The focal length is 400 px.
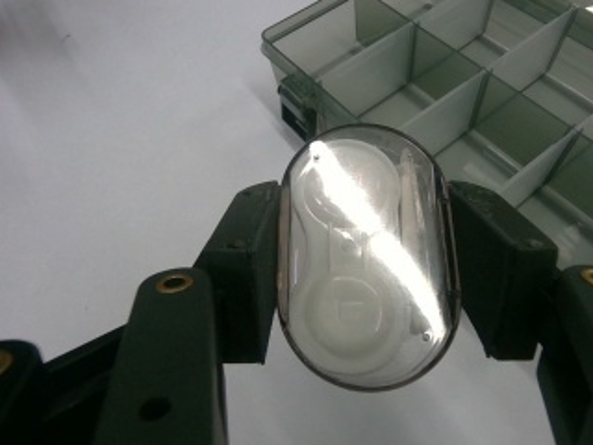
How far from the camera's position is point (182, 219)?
216 mm

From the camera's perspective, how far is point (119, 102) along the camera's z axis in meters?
0.268

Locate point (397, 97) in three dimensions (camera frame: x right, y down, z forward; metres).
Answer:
(0.059, -0.073, 0.229)

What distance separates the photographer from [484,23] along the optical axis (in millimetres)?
235

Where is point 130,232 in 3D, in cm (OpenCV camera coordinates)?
(-8.5, 0.5, 21.8)

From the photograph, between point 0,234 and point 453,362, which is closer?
point 453,362

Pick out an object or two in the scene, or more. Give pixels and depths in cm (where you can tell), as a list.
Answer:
- organiser box (536, 119): 16.7 cm
- clear oval plastic case (364, 258)

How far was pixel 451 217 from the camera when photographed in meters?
0.092

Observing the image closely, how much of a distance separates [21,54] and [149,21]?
0.094 metres

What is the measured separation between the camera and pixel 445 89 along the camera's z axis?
209mm

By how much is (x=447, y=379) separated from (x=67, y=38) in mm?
338

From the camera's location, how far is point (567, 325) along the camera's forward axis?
63 millimetres

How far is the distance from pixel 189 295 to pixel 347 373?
1.41 inches

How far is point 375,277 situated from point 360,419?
9.6 cm

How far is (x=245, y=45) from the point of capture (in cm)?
27.5

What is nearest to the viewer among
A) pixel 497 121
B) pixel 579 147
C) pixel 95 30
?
pixel 579 147

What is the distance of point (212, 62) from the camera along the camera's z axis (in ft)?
0.893

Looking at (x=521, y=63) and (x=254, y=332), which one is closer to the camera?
(x=254, y=332)
